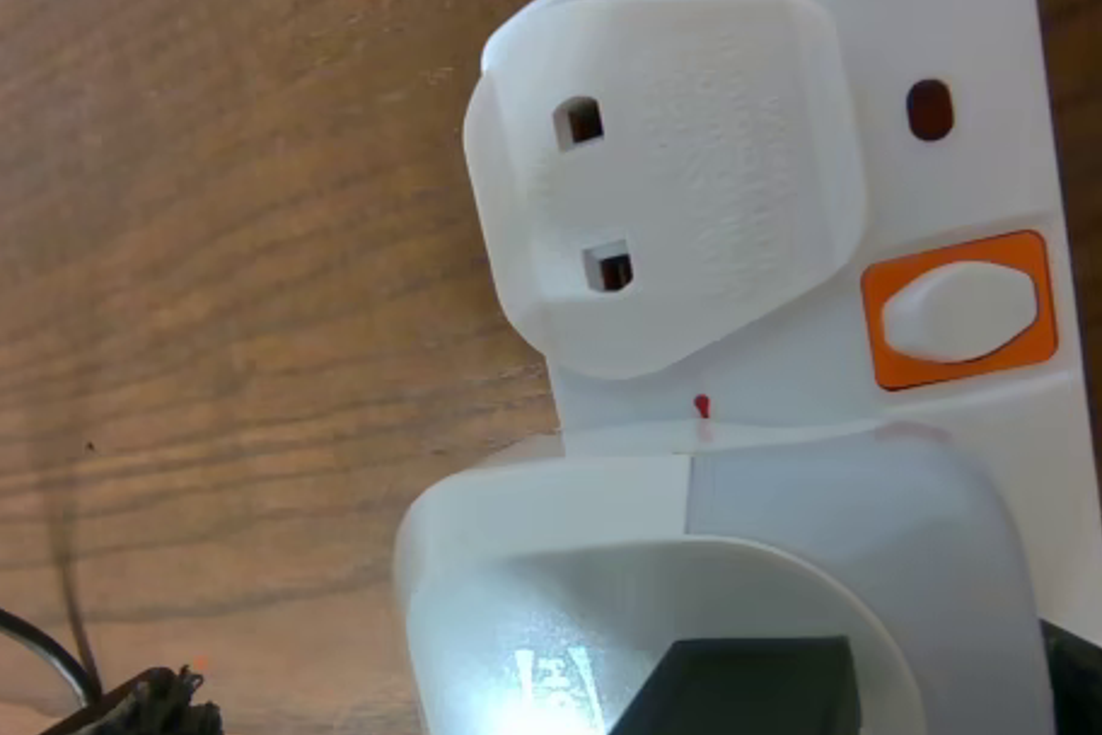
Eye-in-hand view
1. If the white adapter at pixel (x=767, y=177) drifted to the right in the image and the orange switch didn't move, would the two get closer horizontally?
yes
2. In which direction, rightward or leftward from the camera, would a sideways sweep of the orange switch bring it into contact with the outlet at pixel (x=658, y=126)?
leftward
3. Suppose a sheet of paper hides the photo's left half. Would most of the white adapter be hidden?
no
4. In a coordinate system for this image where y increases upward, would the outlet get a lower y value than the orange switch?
no
